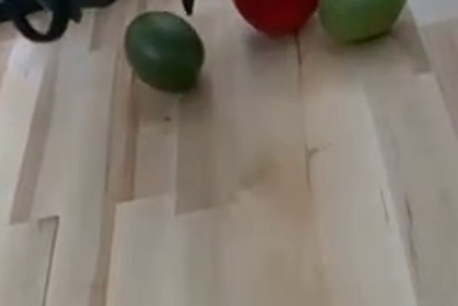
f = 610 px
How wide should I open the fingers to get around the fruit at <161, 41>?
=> About 5.9 cm, judging by the image.
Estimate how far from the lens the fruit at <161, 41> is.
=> 43.7 cm, roughly.
